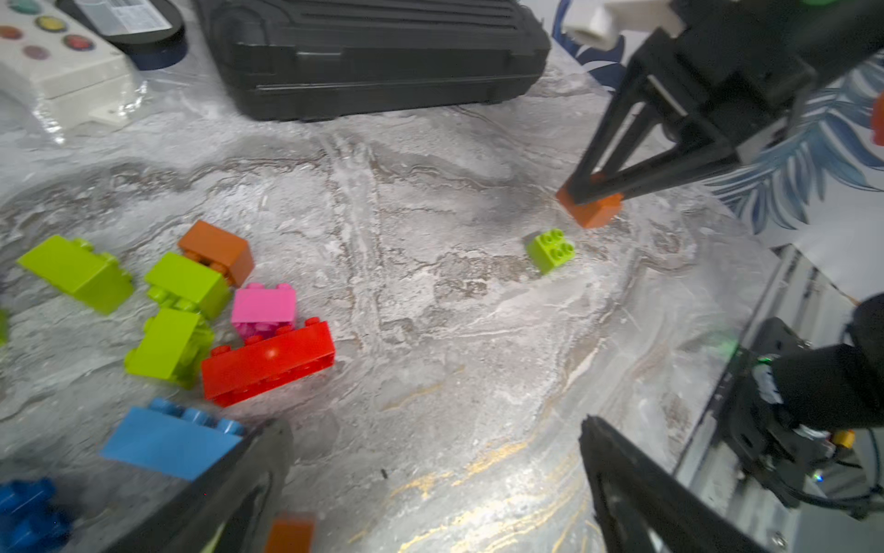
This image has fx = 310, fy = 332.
(1) Suppose the gripper grabbed at its current spot and missed the orange lego brick at x=216, y=248; from the camera's view, was the miss to the left or right of the orange lego brick at x=216, y=248?
Solution: Right.
(2) If this image is rotated 90 degrees counterclockwise, would the orange lego brick at x=216, y=248 end up below or above the gripper?
Solution: Below.
(3) Scanning the photo from top to bottom, do you reach the blue brick at x=167, y=444 after the orange lego brick at x=216, y=248?
Solution: Yes.
(4) Which vertical line of a 3x3 composition grid lies farther from the blue brick at x=167, y=444: right or left?
Solution: Right.
